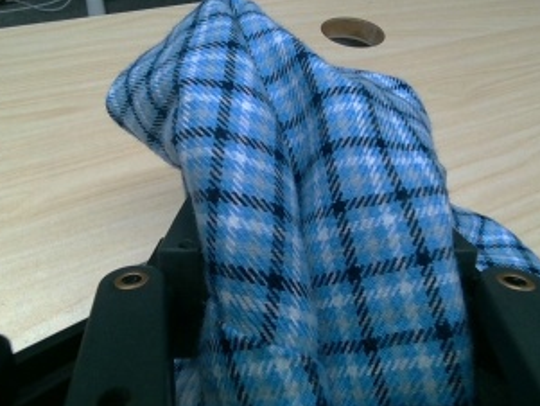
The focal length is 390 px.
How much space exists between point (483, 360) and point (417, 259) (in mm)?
25

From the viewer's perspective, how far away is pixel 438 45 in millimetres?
300

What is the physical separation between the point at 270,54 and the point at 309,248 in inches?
1.48

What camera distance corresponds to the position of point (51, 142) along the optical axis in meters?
0.201

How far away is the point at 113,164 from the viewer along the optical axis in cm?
19.4

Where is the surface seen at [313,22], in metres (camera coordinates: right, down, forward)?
(0.035, -0.144, 0.309)

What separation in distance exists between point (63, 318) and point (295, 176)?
11.9cm

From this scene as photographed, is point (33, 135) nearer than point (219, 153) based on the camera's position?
No

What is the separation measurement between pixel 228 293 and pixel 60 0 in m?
2.028

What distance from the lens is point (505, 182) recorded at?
20.5cm

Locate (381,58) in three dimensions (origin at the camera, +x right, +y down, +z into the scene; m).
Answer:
(0.080, -0.104, 0.280)

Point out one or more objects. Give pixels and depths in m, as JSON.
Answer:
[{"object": "cloth", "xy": [309, 187], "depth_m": 0.066}]

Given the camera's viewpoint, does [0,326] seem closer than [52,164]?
Yes

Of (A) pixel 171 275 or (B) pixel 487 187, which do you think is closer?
(A) pixel 171 275

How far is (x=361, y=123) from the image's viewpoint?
6.5cm

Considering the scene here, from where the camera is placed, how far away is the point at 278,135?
0.068 m

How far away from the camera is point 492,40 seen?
0.312 m

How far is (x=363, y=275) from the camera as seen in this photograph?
0.061 metres
